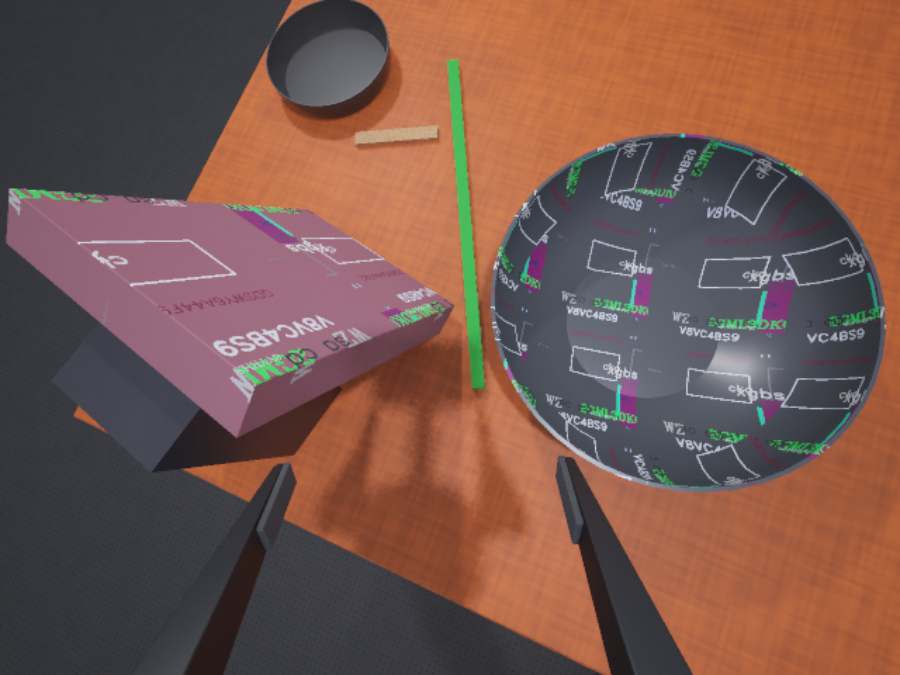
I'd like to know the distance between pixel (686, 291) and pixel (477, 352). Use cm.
About 16.3cm
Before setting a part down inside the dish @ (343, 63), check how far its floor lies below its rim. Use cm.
About 2.2cm
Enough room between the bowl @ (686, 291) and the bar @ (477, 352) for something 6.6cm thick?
No
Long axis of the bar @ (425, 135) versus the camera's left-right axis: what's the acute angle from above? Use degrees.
About 0 deg
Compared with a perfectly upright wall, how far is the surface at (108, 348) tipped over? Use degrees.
About 90 deg
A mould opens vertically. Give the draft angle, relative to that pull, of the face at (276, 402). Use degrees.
About 0 deg
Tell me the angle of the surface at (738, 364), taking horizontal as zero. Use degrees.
About 31 deg
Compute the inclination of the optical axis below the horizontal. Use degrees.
About 76 deg
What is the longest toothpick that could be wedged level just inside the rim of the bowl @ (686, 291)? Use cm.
About 21.5cm
